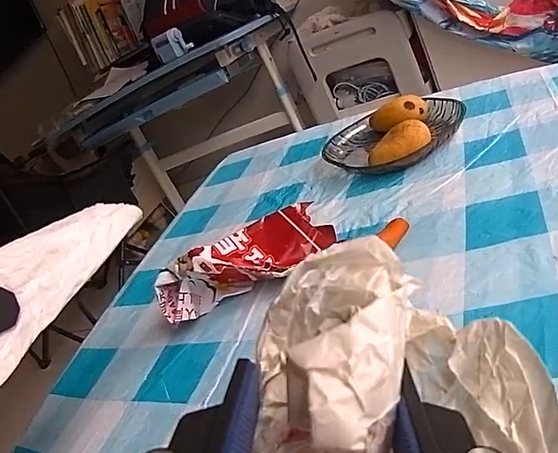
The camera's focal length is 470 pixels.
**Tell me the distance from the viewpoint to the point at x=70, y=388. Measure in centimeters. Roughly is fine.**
The point at x=70, y=388 sits about 35 centimeters away.

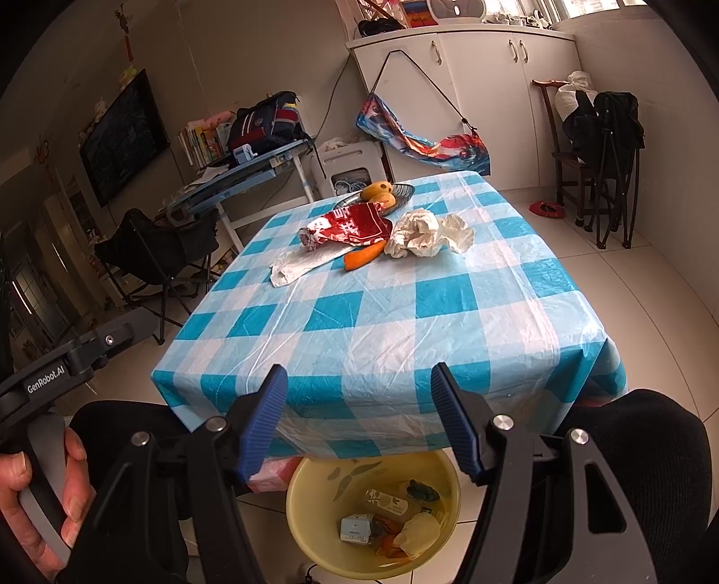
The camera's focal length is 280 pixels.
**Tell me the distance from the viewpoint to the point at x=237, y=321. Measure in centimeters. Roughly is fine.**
The point at x=237, y=321 sits about 32 centimeters away.

